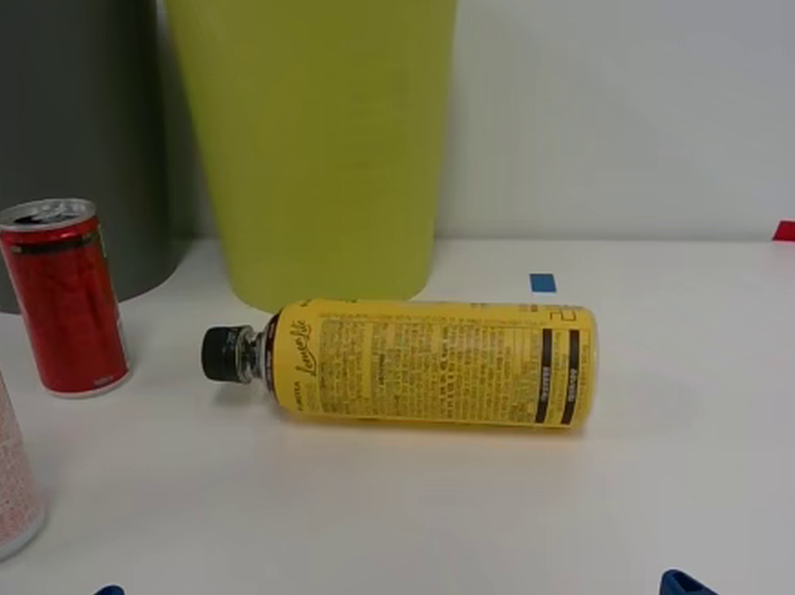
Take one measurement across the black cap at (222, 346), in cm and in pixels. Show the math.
True size: about 2.9 cm
Opposite edges: (222, 327), (222, 380)
Size in pixels = 380 - 327 = 53 px
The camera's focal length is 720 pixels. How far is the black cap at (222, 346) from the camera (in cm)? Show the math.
Depth = focal length * true size / size in pixels = 720 * 2.9 / 53 = 39.4 cm
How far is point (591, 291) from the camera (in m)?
0.55
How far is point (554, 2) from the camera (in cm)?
55.7
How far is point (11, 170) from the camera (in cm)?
46.1
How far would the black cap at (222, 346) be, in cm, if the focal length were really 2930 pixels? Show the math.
Depth = focal length * true size / size in pixels = 2930 * 2.9 / 53 = 160.3 cm
